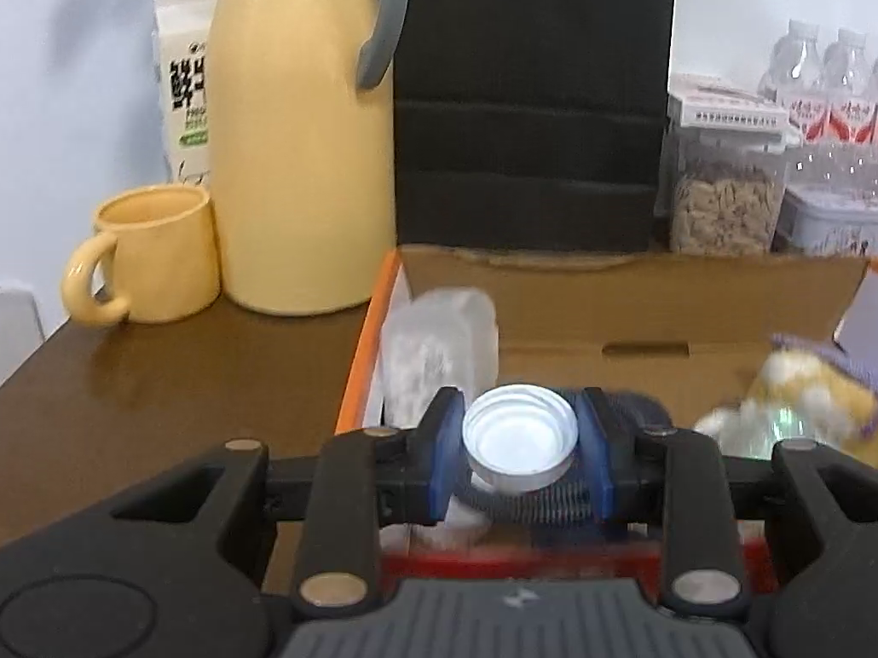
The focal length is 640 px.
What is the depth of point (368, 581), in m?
0.061
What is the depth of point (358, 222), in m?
0.434
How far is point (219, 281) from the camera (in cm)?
45.1
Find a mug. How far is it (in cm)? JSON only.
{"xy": [153, 245], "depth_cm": 38.8}
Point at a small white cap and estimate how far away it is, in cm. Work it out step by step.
Position in the image: (518, 433)
Opposite edges: (519, 384), (519, 493)
Size in pixels = 493 − 384 = 109 px
Physical size ≈ 2.3 cm
Distance = focal length × physical size / size in pixels = 640 × 2.3 / 109 = 13.5 cm
